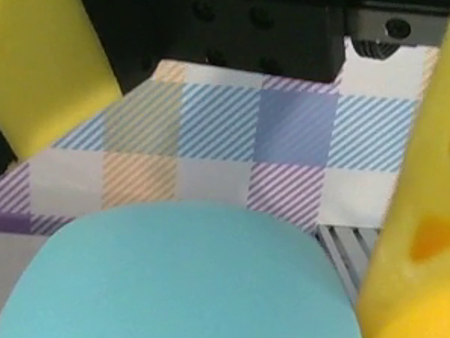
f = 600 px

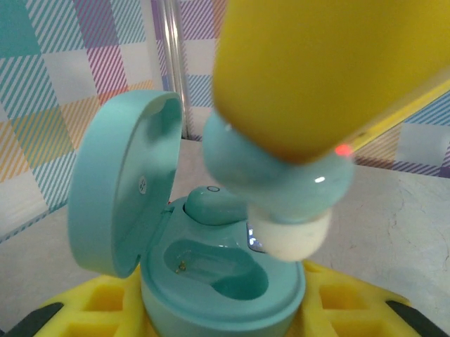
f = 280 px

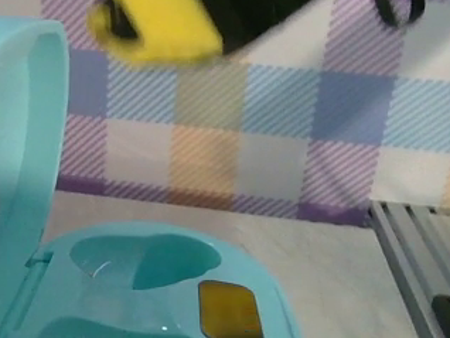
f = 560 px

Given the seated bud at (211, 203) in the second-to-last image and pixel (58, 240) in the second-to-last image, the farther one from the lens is pixel (58, 240) in the second-to-last image.
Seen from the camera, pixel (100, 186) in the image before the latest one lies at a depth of 0.047 m.
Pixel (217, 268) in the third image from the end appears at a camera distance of 0.075 m.
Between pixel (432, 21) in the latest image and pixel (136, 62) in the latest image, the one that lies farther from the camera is pixel (432, 21) in the latest image.
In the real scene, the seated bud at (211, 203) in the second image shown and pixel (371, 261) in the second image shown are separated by 0.346 m, point to point.
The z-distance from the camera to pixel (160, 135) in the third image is 0.732 m.
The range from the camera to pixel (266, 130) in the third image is 0.725 m.
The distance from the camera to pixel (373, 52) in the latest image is 0.687 m.
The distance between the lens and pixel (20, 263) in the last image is 0.077 m.
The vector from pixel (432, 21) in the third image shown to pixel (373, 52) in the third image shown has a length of 0.069 m.
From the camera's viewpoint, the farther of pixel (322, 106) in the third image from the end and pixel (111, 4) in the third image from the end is pixel (322, 106) in the third image from the end.
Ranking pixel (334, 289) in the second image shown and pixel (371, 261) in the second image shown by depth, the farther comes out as pixel (371, 261) in the second image shown.
